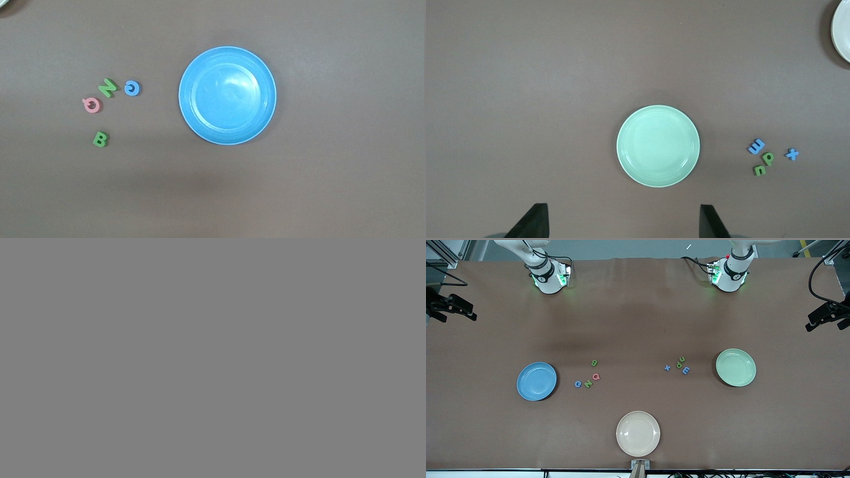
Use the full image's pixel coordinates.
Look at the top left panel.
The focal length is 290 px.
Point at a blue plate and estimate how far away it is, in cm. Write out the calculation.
Position in the image: (227, 94)
Edges: (227, 46), (227, 145)
Size in pixels = 145 - 46 = 99 px
True size ~ 19.9 cm
Depth = focal length * true size / size in pixels = 290 * 19.9 / 99 = 58.3 cm
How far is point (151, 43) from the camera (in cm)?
59.5
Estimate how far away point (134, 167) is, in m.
0.637
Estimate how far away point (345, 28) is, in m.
0.578
